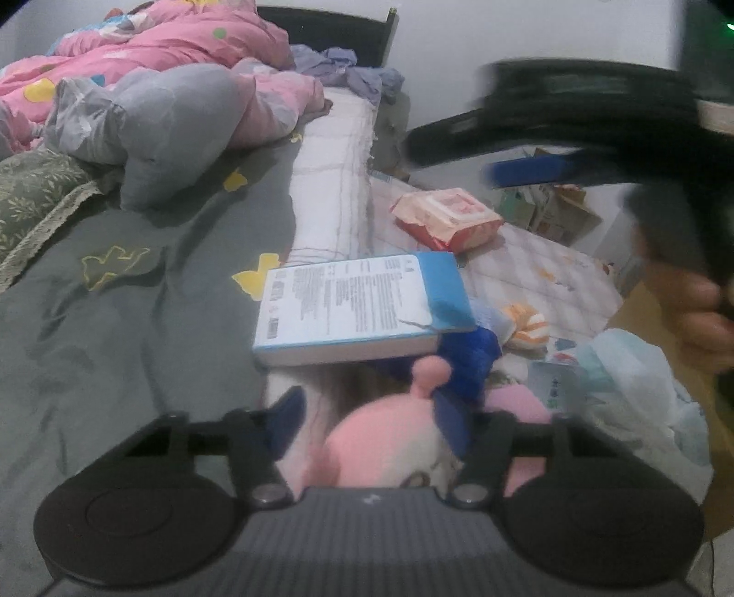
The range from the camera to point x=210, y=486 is 5.7 cm.
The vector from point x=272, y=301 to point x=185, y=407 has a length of 8.8 cm.
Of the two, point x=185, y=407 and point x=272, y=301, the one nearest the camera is point x=185, y=407.
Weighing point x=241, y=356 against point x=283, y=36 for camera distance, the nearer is point x=241, y=356.
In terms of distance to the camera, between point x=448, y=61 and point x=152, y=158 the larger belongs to point x=448, y=61.
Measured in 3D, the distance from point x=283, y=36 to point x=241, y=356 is 155.4 cm.
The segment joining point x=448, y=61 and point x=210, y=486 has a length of 201.9 cm.
